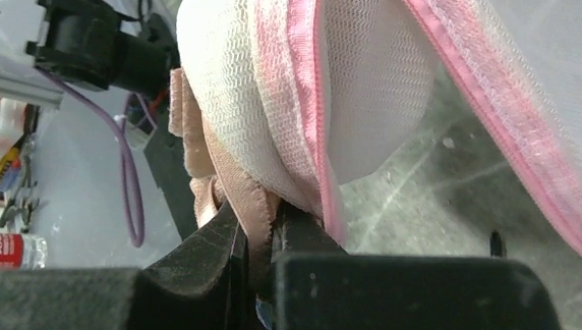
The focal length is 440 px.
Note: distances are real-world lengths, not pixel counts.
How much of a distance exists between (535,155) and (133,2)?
0.644 m

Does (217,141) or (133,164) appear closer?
(217,141)

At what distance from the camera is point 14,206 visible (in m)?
0.843

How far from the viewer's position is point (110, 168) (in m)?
0.594

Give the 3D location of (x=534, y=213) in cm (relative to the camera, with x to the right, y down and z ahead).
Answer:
(13.1, 2.6, 23.9)

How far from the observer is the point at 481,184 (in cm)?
26.0

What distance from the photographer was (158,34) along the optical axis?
1.799 feet

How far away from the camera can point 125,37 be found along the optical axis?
1.530 ft

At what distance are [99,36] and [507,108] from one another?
41.5cm

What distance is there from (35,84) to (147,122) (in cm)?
34.6

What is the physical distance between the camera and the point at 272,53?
3.97 inches

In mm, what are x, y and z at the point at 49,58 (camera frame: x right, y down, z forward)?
(-228, -100, 406)

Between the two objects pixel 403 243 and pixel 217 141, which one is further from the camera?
pixel 403 243

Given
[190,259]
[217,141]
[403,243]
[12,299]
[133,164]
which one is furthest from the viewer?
[133,164]

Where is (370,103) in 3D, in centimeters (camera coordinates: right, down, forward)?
(2.2, -1.7, 11.9)

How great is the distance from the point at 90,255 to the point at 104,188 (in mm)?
90

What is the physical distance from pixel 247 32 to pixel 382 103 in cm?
4.3

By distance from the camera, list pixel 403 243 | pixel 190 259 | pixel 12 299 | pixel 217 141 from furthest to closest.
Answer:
pixel 403 243
pixel 217 141
pixel 190 259
pixel 12 299

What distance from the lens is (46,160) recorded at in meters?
0.780

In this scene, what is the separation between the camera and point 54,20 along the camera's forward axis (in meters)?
0.406

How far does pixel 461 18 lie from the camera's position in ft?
0.345

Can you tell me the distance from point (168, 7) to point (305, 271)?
0.591 meters
